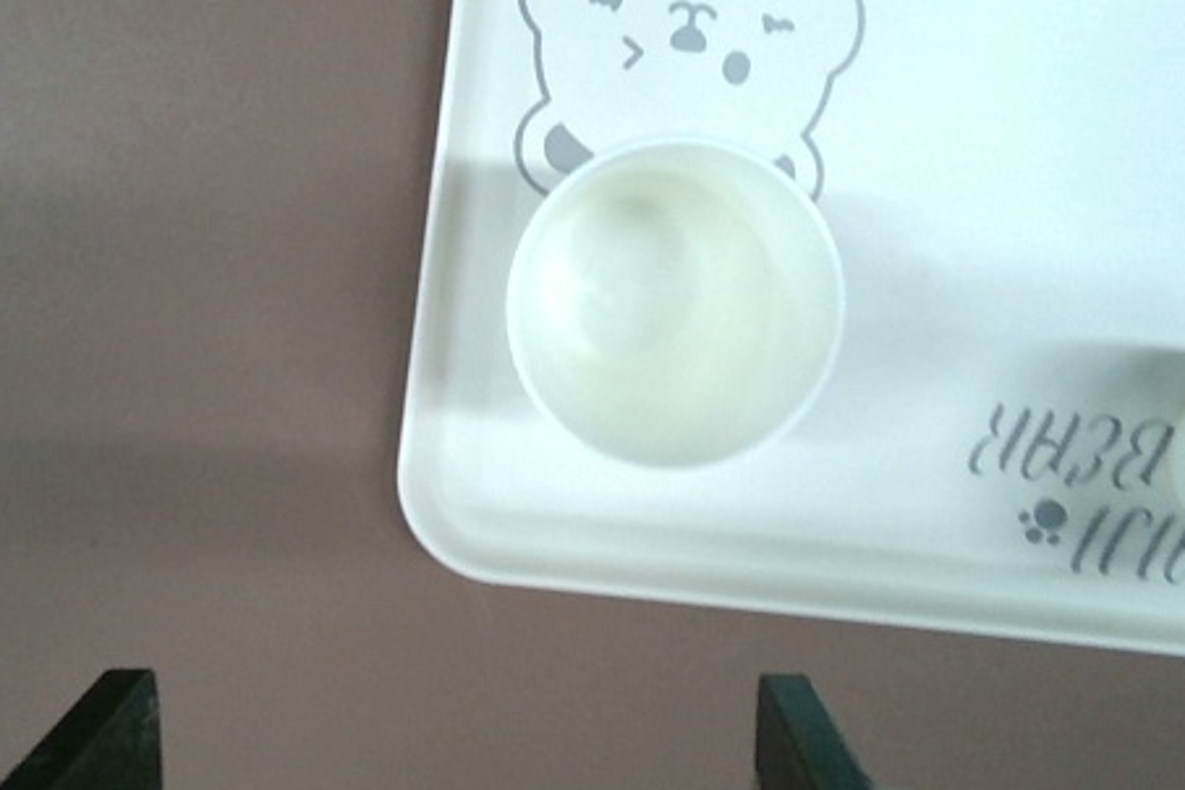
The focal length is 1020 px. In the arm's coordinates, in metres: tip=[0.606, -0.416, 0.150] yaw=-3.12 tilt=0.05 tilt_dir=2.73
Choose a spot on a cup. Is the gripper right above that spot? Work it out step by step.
Cup: at (676, 299)
Spot straight below the gripper: (465, 494)
Gap right in the picture ≈ 0.065 m
Gap up in the picture ≈ 0.059 m
Picture right, in the arm's axes = (cos(yaw), sin(yaw)) = (cos(-3.12), sin(-3.12)) = (-1.000, -0.022)
Picture up, in the arm's axes = (-sin(yaw), cos(yaw)) = (0.022, -1.000)
Move = gap right × picture right + gap up × picture up = 0.065 × (-1.000, -0.022) + 0.059 × (0.022, -1.000) = (-0.064, -0.060) m
New position = tip + move = (0.606, -0.416) + (-0.064, -0.060) = (0.542, -0.476) m
Distance to move = √((-0.064)² + (-0.060)²) = 0.088 m
Lined up (within 0.02 m)? 0.088 ≥ 0.02, so no
